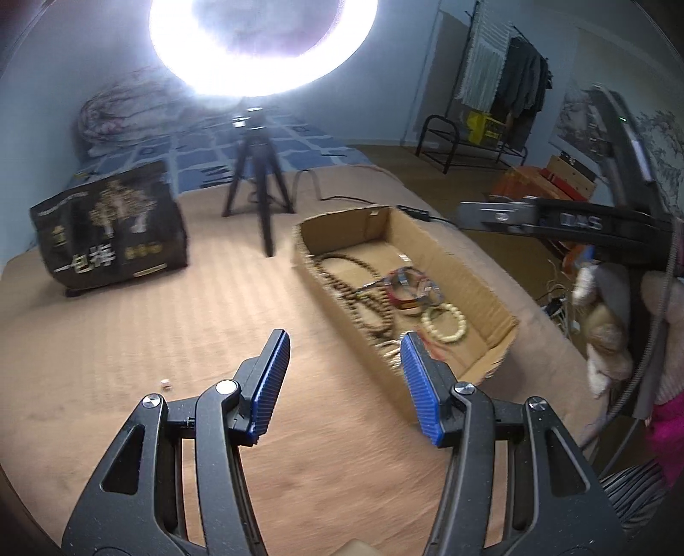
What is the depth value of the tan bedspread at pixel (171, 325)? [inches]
roughly 9.8 in

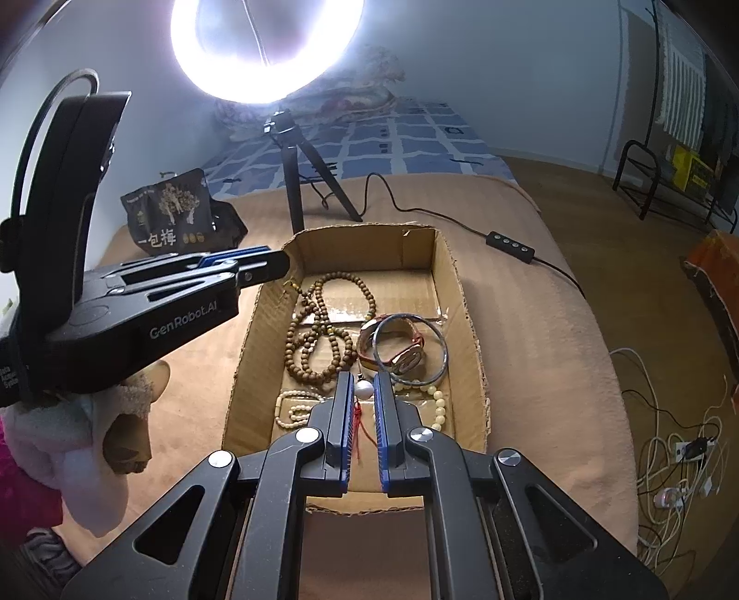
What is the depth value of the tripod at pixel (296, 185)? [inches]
roughly 13.1 in

